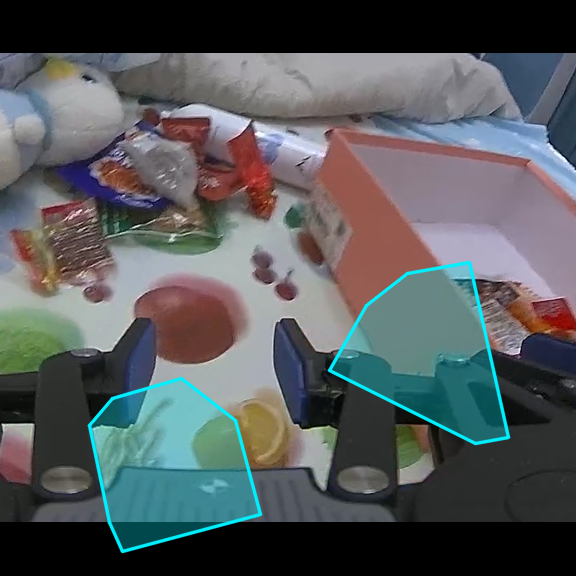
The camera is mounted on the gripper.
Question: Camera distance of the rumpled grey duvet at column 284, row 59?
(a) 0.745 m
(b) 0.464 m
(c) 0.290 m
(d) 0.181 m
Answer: a

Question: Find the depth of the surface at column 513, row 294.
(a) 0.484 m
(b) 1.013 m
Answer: a

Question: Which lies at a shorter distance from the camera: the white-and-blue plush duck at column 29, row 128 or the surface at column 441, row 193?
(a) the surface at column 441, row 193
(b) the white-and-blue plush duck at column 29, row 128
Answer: b

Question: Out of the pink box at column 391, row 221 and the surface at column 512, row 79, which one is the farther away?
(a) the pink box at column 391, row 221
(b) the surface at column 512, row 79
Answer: b

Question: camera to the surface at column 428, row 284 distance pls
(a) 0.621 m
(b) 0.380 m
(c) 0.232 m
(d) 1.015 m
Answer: b

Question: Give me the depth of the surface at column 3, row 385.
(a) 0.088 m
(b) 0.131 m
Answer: a

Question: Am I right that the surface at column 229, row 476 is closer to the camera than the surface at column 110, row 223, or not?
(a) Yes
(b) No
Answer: a

